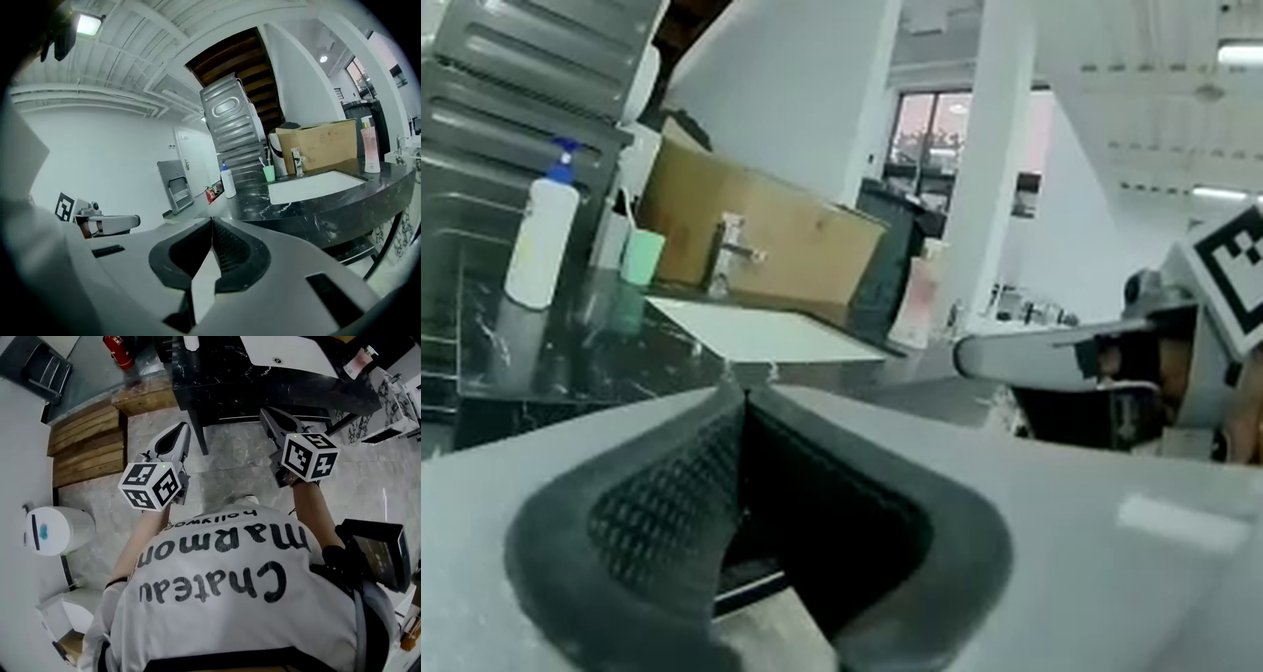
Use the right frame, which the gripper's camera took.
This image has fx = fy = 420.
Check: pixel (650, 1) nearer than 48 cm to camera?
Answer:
No
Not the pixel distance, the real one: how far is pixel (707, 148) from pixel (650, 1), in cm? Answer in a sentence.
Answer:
The real-world distance between pixel (707, 148) and pixel (650, 1) is approximately 93.1 cm.
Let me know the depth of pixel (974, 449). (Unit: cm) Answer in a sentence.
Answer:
The distance between the lens and pixel (974, 449) is 8.1 cm.
